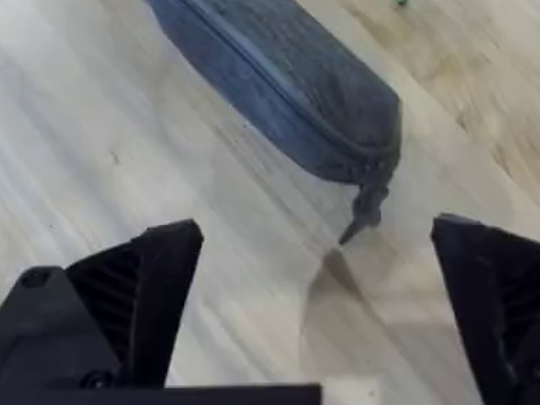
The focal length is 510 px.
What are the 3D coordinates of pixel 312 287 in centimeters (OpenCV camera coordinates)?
(3.1, 6.2, 37.3)

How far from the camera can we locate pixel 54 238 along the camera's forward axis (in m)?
0.44

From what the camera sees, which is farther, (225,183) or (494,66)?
(225,183)

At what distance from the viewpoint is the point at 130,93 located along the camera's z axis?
1.403ft

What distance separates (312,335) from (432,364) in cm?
8.5

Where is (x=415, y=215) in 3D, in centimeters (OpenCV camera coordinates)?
(10.2, 0.9, 35.4)

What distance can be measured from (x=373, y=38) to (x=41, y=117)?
11.17 inches

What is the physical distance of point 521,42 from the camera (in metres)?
0.34

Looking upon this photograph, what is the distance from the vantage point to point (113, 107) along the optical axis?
1.416ft

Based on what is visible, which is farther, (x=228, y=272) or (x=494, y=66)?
(x=228, y=272)

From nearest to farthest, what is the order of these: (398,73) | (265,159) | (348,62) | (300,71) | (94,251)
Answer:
(300,71) < (348,62) < (398,73) < (265,159) < (94,251)

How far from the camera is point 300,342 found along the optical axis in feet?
1.23

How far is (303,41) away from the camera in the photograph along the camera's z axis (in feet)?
1.03

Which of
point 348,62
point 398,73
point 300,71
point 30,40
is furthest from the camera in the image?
point 30,40

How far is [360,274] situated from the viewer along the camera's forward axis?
0.36m

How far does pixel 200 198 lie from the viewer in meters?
0.40

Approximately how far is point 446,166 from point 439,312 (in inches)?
3.98

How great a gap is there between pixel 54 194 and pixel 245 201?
167 mm

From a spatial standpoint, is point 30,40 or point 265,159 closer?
point 265,159

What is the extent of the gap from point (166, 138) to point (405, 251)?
8.07 inches

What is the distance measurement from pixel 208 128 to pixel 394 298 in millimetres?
190

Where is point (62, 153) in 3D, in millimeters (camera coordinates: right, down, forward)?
(-171, -41, 443)

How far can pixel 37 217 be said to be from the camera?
44.7 cm
